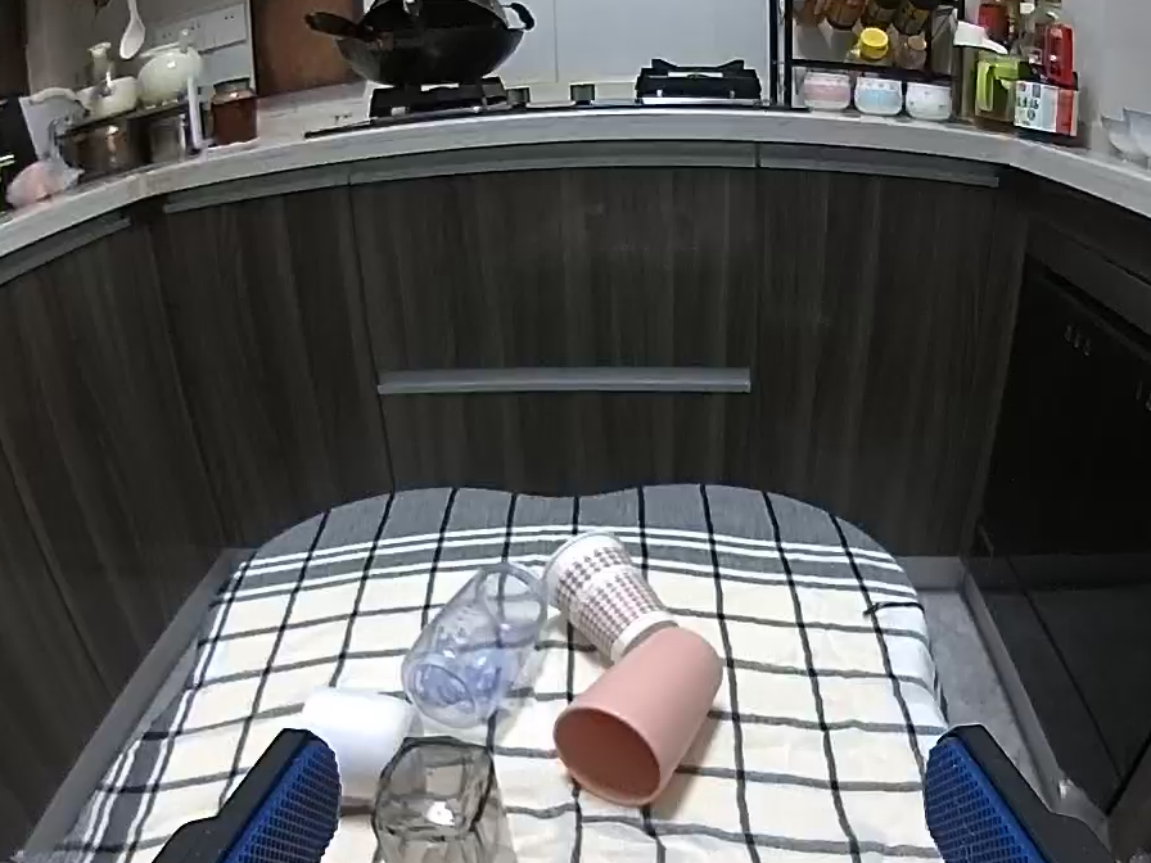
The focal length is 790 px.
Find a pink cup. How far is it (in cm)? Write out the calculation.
Location: (608, 751)
Edges: (580, 783), (714, 649)
Span in the image = sqrt((714 - 580)^2 + (783 - 649)^2) = 190 px
Physical span: about 11.8 cm
Depth = focal length * physical span / span in the image = 790 * 11.8 / 190 = 49.1 cm
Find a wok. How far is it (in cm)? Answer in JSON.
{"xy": [429, 27], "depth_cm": 106.3}
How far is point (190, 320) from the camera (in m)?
1.17
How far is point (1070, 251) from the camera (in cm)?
87.1
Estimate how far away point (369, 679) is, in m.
0.55
